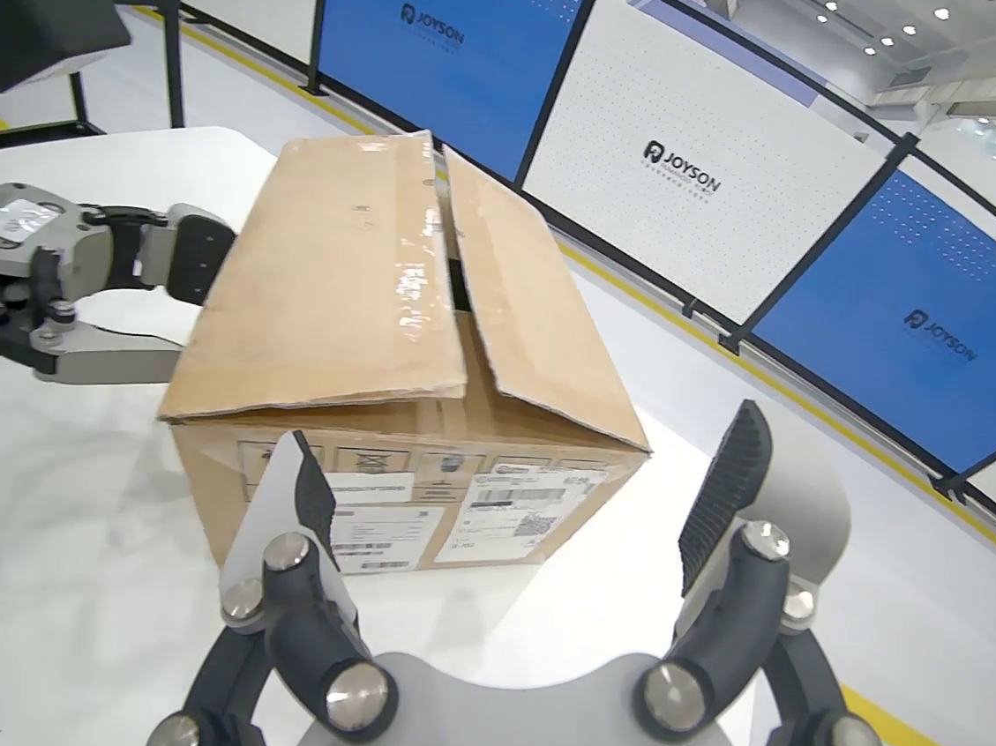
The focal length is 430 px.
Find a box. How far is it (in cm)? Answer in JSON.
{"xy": [464, 480], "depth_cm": 23.7}
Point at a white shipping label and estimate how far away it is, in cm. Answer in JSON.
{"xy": [507, 515], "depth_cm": 28.0}
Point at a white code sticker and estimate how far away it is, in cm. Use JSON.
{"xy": [350, 486], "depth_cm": 21.8}
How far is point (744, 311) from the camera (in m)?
2.319
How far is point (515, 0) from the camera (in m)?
1.912
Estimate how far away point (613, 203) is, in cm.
228.3
